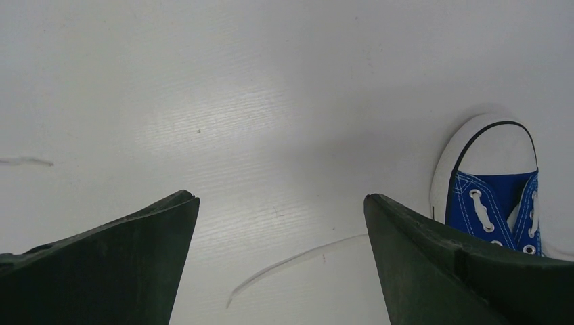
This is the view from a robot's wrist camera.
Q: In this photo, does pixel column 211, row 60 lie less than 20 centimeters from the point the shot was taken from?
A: No
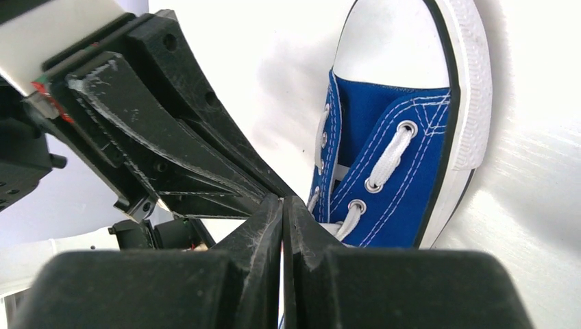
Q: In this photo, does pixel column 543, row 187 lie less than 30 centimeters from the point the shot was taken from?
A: Yes
